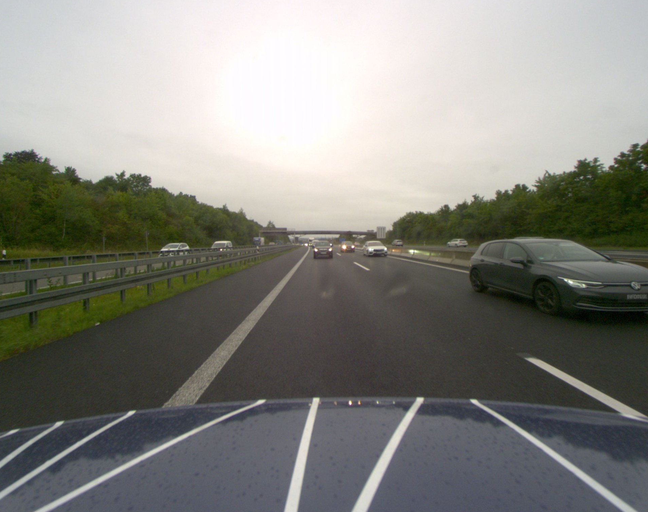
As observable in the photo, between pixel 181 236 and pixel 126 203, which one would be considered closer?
pixel 126 203

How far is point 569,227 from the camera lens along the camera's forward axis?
4314 centimetres

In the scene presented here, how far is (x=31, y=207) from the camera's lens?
132ft

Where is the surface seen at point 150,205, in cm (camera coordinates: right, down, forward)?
(-3531, -1024, 6118)

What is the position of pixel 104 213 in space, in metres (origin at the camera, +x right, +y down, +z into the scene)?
(-38.07, -7.41, 52.07)

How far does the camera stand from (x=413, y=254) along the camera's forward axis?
24.4 m

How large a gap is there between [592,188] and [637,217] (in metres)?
8.28

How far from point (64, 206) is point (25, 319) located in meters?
49.4

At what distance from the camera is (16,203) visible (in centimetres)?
3721

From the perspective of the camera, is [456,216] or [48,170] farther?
[456,216]

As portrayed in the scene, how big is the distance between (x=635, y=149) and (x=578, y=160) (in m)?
7.14

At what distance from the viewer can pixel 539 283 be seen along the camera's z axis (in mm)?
6313

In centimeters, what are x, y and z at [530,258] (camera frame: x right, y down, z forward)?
(549, 4, 834)

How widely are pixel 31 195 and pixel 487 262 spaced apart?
178 ft

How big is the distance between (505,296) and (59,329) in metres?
9.66

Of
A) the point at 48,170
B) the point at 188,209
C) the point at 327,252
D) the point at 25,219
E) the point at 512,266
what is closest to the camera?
the point at 512,266

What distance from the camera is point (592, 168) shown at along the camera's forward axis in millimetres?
42410

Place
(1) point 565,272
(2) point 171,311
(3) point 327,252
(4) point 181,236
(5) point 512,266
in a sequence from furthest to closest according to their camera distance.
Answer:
(4) point 181,236
(3) point 327,252
(2) point 171,311
(5) point 512,266
(1) point 565,272

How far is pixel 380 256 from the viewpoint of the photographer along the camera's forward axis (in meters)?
29.0

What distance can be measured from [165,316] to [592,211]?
171 feet

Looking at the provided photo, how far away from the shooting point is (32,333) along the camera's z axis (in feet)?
18.5

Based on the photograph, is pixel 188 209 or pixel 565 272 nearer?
pixel 565 272

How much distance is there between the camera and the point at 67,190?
42.3 meters
